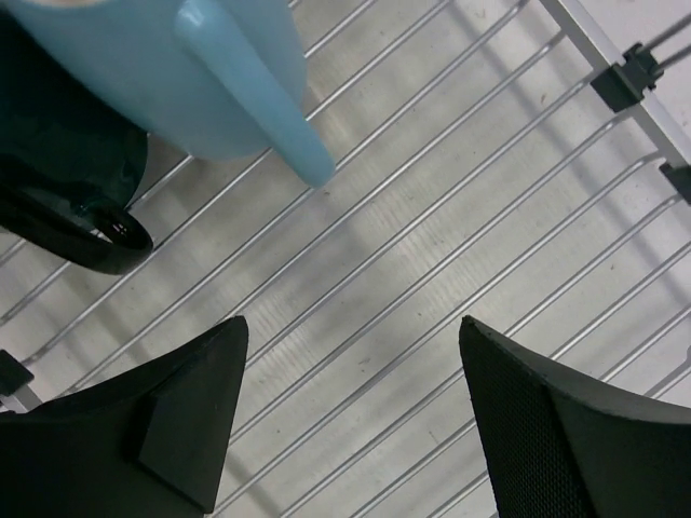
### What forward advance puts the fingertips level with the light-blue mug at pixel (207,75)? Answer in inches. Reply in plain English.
1.8 inches from the fingertips.

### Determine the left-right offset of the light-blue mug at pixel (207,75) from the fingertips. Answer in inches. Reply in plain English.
Estimate: 1.7 inches to the left.

